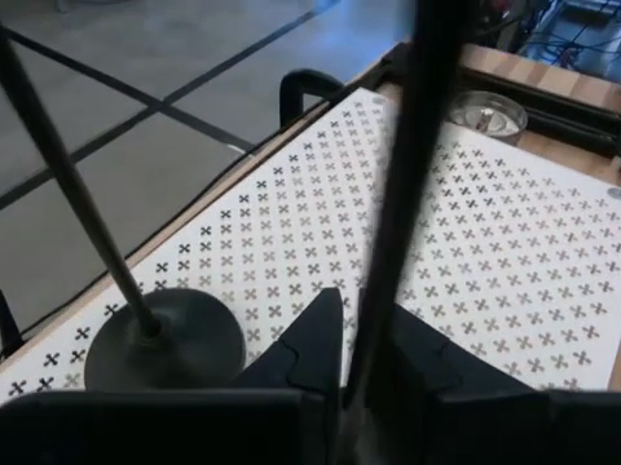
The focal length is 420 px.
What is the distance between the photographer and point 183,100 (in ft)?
7.317

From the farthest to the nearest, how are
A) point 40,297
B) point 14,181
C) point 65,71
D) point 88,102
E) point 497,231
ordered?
point 65,71 → point 88,102 → point 14,181 → point 40,297 → point 497,231

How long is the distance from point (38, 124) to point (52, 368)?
14.8 cm

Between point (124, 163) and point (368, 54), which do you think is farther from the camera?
point (368, 54)

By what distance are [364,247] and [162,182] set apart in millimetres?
1710

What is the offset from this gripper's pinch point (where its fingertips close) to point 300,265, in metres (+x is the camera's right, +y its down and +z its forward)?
(-0.016, -0.001, 0.129)

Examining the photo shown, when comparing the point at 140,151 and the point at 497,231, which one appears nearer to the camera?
the point at 497,231

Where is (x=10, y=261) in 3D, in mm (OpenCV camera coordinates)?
(-1099, 107, 1530)

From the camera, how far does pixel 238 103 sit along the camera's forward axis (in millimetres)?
2205

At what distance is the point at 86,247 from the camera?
1.576 m

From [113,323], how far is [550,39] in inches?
105.36

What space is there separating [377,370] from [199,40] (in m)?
2.985

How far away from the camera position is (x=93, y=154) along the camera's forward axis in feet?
6.332

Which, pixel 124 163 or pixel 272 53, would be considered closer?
pixel 124 163

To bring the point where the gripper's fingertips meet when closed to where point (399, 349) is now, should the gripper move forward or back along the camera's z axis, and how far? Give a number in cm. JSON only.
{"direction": "back", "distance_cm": 3.7}

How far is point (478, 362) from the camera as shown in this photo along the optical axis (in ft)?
0.218

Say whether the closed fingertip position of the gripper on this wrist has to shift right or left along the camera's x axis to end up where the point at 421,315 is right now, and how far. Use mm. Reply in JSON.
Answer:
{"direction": "right", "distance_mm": 46}

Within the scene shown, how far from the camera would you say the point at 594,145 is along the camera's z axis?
53.0cm

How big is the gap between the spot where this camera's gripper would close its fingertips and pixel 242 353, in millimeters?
100

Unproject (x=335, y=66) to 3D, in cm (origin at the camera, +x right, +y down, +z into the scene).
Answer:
(14.9, -98.3, 248.4)

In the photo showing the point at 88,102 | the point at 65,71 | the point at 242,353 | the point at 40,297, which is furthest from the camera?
the point at 65,71

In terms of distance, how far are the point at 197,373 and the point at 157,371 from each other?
1.7 cm

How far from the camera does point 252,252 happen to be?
9.53 inches

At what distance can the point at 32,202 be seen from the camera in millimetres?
1734

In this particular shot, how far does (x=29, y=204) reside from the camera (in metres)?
1.722

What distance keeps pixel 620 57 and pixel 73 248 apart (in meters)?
2.813

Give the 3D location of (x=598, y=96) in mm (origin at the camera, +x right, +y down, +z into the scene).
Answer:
(418, -198, 602)
